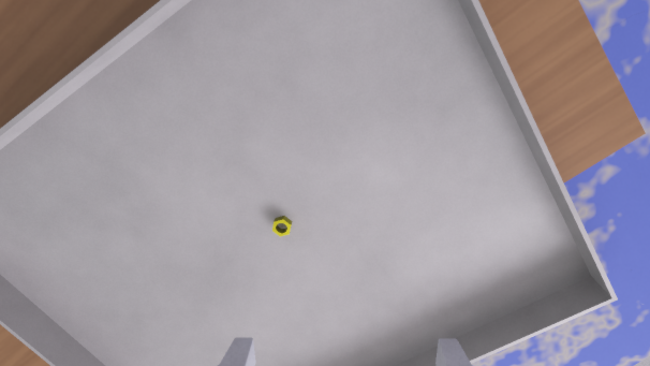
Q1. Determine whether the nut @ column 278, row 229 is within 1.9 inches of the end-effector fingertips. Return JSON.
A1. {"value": false}

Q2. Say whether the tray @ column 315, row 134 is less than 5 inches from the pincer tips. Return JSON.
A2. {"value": true}

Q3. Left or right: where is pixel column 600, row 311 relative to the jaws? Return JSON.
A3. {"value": "right"}

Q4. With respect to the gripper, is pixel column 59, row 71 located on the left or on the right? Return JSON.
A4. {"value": "left"}

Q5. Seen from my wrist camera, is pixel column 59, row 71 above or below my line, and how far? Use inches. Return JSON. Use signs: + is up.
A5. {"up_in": 3.2}

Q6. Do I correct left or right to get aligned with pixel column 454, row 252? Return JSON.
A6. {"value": "right"}

